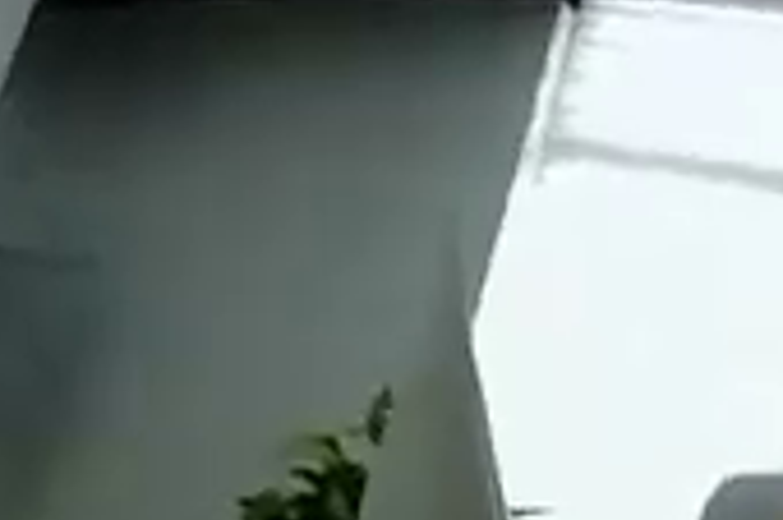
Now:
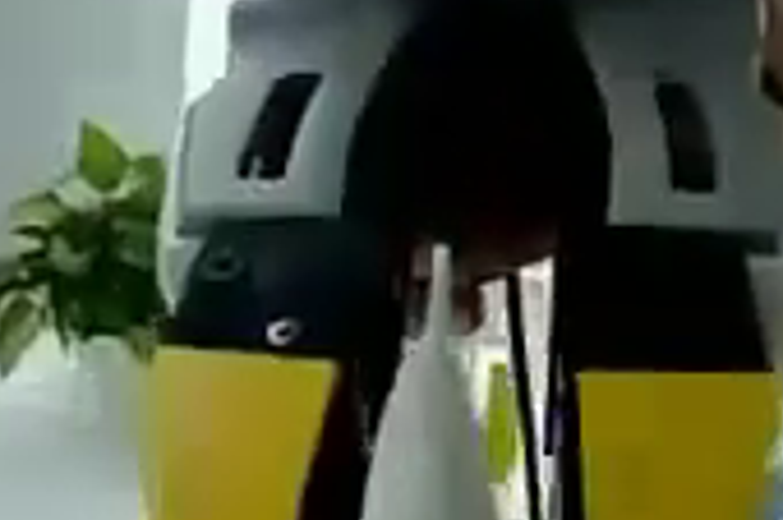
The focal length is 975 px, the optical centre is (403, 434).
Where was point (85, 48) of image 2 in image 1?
[387, 306]
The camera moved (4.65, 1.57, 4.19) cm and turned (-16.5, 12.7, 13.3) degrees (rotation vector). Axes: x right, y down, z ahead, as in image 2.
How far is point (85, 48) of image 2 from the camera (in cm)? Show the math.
Match in image 1: (387, 306)
Lens distortion: too large to triangulate
Depth ~ 255.1 cm
